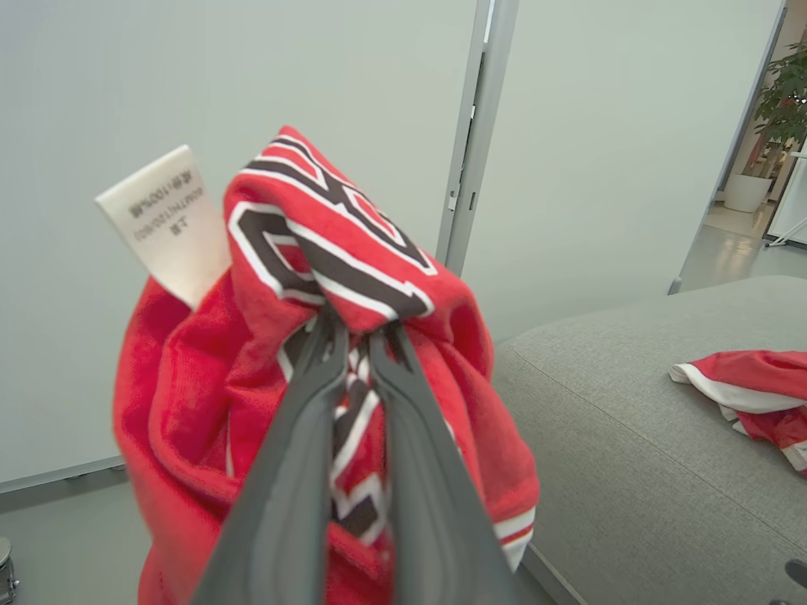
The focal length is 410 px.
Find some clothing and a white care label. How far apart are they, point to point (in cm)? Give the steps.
Clothing: at (320, 250), depth ≈ 8.7 cm
White care label: at (163, 213), depth ≈ 9.1 cm
Gap in the image plane ≈ 3.6 cm
Depth gap = 9.1 − 8.7 = 0.4 cm
Total distance = √(gap in the image plane² + depth gap²) = √(3.6² + 0.4²) = 3.6 cm
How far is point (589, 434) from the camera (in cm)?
46.7
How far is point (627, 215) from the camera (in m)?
1.045
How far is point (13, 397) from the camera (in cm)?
53.9
